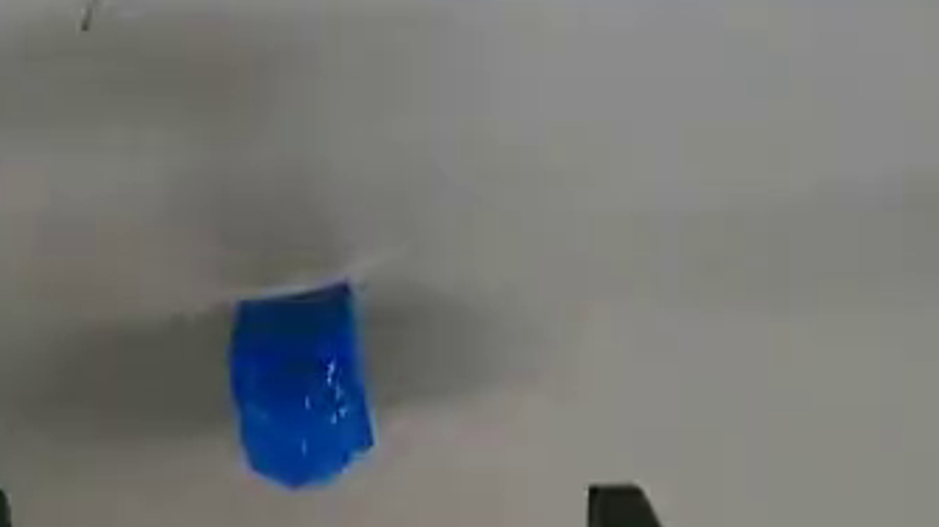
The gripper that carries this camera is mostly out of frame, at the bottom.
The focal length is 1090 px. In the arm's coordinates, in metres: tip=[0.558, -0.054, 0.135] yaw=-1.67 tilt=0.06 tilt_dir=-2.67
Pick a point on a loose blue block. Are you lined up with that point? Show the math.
Loose blue block: pixel (298, 385)
Where the gripper would land: (319, 246)
Offset right in the picture ≈ -0.004 m
Offset up in the picture ≈ -0.020 m
Picture right, in the arm's axes = (cos(yaw), sin(yaw)) = (cos(-1.67), sin(-1.67)) = (-0.099, -0.995)
Picture up, in the arm's axes = (-sin(yaw), cos(yaw)) = (0.995, -0.099)
Move = offset right × picture right + offset up × picture up = -0.004 × (-0.099, -0.995) + (-0.020) × (0.995, -0.099) = (-0.020, 0.006) m
Target = tip + move = (0.558, -0.054) + (-0.020, 0.006) = (0.538, -0.048) m
Length of the move = √((-0.020)² + 0.006²) = 0.021 m
Lined up (within 0.02 m)? 0.021 ≥ 0.02, so no
